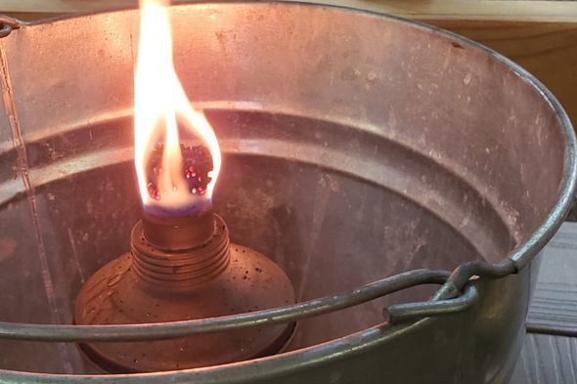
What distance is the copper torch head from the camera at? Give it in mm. 515 millimetres
